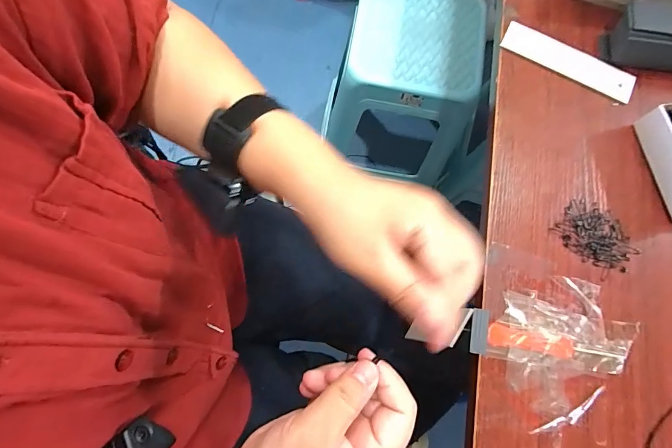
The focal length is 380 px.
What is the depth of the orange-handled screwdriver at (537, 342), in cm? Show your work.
Edges: (487, 332), (578, 346)
Physical size across the line of sight ≈ 6.9 cm
Size in the image = sqrt((578 - 487)^2 + (346 - 332)^2) = 92 px
Depth = focal length * physical size / size in the image = 380 * 6.9 / 92 = 28.5 cm
